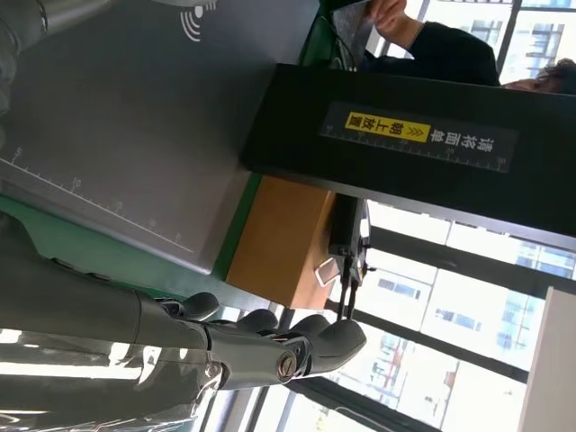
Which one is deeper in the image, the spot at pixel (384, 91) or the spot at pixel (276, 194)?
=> spot at pixel (276, 194)
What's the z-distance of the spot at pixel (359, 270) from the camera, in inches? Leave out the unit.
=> 26
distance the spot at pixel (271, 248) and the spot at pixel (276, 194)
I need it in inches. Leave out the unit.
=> 3
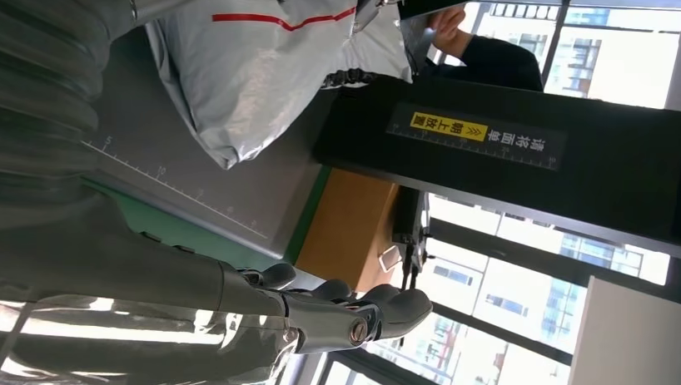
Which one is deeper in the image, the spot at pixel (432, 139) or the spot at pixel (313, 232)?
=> spot at pixel (313, 232)
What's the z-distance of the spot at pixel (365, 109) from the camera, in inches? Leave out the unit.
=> 20
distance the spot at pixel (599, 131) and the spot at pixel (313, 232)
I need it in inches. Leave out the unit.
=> 17
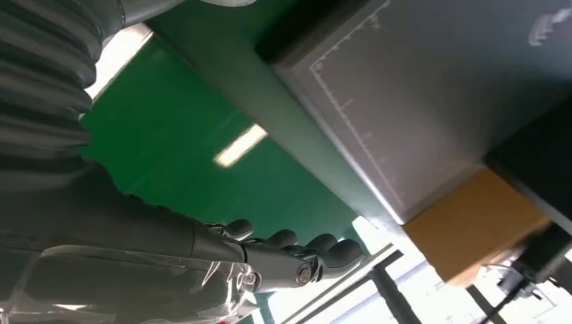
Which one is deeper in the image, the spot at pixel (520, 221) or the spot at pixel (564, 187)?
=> spot at pixel (520, 221)
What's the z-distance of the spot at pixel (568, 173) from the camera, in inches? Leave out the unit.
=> 14
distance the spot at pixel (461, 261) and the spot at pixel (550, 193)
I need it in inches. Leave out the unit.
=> 7
